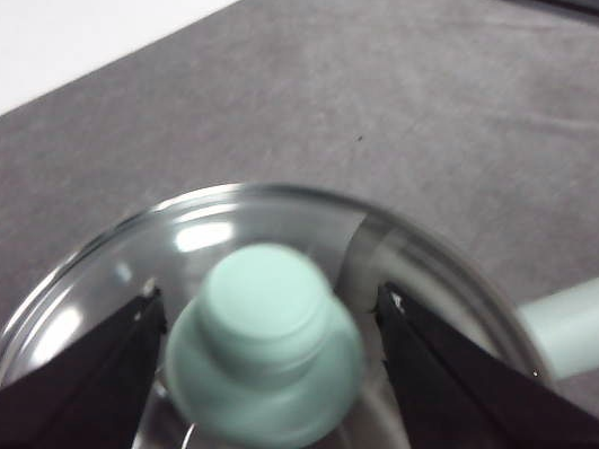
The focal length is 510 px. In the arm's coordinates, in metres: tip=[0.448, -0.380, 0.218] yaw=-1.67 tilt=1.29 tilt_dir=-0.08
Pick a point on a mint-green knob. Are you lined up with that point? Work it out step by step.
Mint-green knob: pixel (265, 341)
Going straight down, the gripper lands at: (275, 301)
Gap right in the image ≈ -0.003 m
Gap up in the image ≈ -0.014 m
Image right, in the arm's axes = (cos(yaw), sin(yaw)) = (cos(-1.67), sin(-1.67)) = (-0.099, -0.995)
Image up, in the arm's axes = (-sin(yaw), cos(yaw)) = (0.995, -0.099)
Move = gap right × image right + gap up × image up = -0.003 × (-0.099, -0.995) + (-0.014) × (0.995, -0.099) = (-0.014, 0.004) m
Target = tip + move = (0.448, -0.380) + (-0.014, 0.004) = (0.434, -0.376) m
Distance to move = √((-0.014)² + 0.004²) = 0.015 m
Lined up (within 0.02 m)? 0.015 < 0.02, so yes
